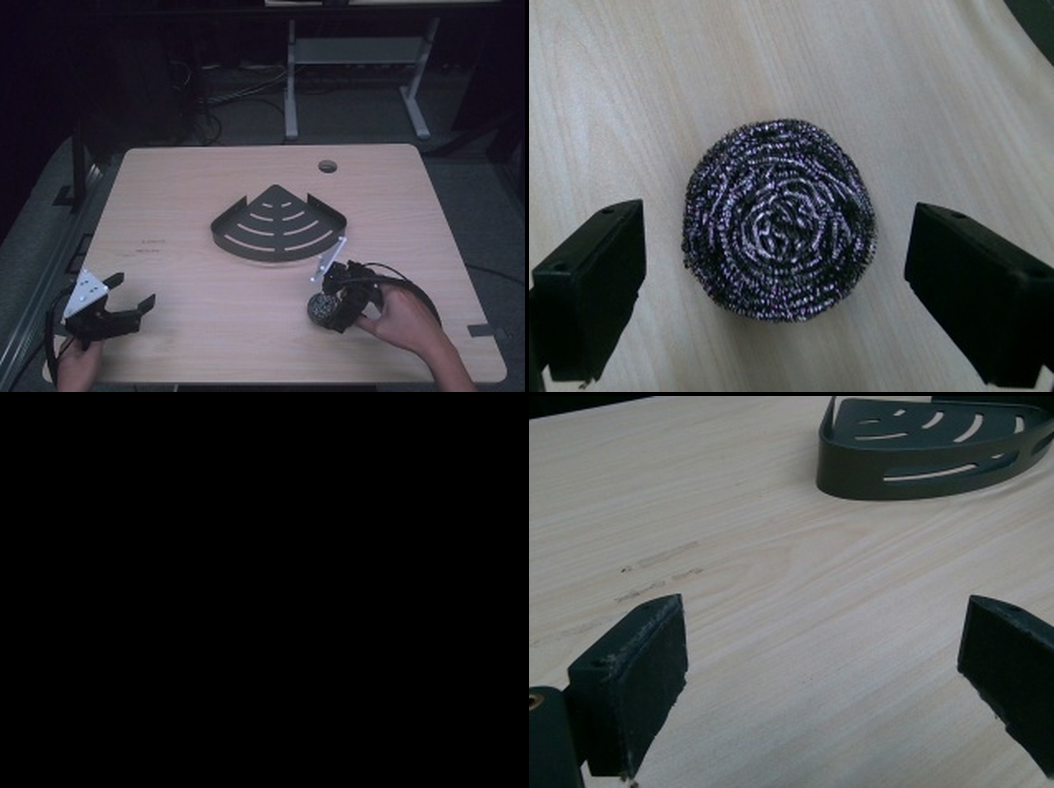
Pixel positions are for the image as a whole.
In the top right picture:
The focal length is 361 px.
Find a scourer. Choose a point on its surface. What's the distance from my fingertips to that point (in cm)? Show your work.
Where the fingertips would meet: pixel (769, 214), depth ≈ 11.2 cm
Scourer: pixel (780, 219), depth ≈ 10.1 cm
Forward = object depth − fingertip depth = 10.1 − 11.2 = -1.1 cm
Right of the fingertips ≈ 0.2 cm
Down from the fingertips ≈ 0.1 cm
Distance = √(forward² + right² + down²) = √((-1.1)² + 0.2² + 0.1²) = 1.1 cm
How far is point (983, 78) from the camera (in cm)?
13.9
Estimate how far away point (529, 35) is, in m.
0.143
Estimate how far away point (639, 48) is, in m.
0.142
